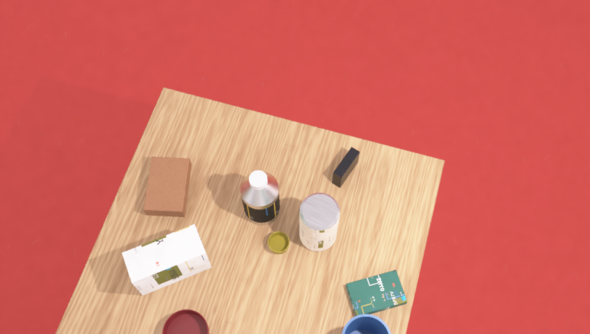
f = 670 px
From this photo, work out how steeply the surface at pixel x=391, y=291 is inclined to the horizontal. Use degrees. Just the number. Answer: 0
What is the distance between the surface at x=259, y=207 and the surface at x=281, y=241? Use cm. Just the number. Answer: 9.7
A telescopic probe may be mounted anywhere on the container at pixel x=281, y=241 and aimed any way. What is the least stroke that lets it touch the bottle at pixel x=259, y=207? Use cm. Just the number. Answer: 2.5
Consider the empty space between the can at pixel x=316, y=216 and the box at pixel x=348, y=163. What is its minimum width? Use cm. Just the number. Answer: 6.6
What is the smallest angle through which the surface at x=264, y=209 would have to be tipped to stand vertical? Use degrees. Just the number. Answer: 1
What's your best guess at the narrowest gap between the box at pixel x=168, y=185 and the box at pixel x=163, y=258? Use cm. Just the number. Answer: 5.3
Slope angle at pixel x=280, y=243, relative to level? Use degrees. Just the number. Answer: 0
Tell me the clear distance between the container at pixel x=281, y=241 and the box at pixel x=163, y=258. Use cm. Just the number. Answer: 10.5
